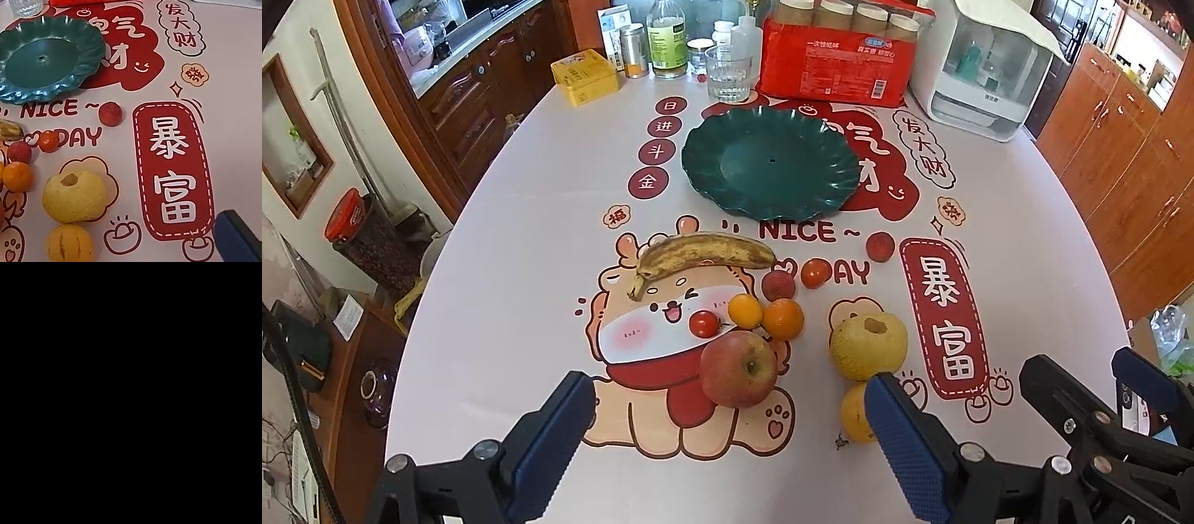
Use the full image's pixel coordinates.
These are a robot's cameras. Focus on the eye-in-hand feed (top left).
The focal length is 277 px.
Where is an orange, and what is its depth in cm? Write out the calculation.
Pixel: (18, 177)
Edges: (18, 161), (18, 192)
Size in the image = 192 - 161 = 31 px
Real size ~ 3.9 cm
Distance = focal length * real size / size in the image = 277 * 3.9 / 31 = 34.8 cm
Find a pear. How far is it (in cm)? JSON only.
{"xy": [74, 197], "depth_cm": 28.3}
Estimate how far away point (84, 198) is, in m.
0.28
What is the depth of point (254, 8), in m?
0.57
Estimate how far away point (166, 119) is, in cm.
40.2
